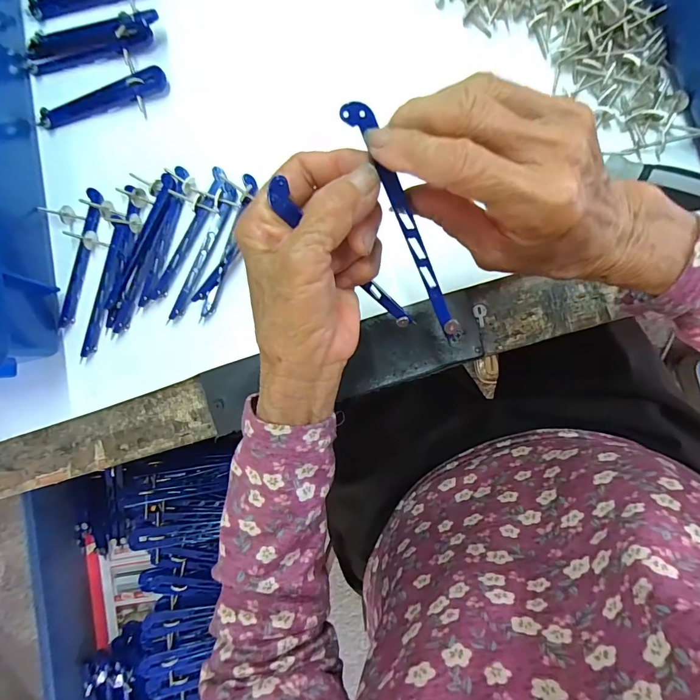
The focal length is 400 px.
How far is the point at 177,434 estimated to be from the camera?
0.33 m

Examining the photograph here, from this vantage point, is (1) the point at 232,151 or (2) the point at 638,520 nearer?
(2) the point at 638,520

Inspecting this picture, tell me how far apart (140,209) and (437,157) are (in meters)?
0.28

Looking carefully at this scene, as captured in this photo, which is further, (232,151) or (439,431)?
(439,431)

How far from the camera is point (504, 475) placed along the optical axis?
295 mm

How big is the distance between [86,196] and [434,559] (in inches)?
15.52

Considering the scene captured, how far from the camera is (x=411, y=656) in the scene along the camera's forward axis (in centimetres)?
19.6

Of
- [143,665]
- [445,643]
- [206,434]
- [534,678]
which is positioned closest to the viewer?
[534,678]

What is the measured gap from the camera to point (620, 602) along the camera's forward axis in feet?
0.59

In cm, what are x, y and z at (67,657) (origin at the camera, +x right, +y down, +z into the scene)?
(-33.2, 36.1, 46.5)

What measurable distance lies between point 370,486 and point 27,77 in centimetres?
48.8

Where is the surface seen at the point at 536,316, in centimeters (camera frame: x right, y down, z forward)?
(14.1, -2.6, 30.0)

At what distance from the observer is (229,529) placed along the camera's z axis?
21.7cm

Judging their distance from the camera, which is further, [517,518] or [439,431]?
[439,431]

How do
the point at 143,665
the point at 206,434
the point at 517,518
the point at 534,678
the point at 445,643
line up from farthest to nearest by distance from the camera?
the point at 143,665, the point at 206,434, the point at 517,518, the point at 445,643, the point at 534,678

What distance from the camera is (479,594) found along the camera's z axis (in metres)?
0.21

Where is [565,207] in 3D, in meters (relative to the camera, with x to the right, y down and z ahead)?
(0.078, -0.052, 0.144)

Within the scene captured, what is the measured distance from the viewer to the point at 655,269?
19.0 cm

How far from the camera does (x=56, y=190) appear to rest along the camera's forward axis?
13.55 inches

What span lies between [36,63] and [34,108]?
0.144ft

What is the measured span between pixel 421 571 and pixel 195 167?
0.35 meters

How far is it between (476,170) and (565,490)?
213mm

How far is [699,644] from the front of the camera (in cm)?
14.2
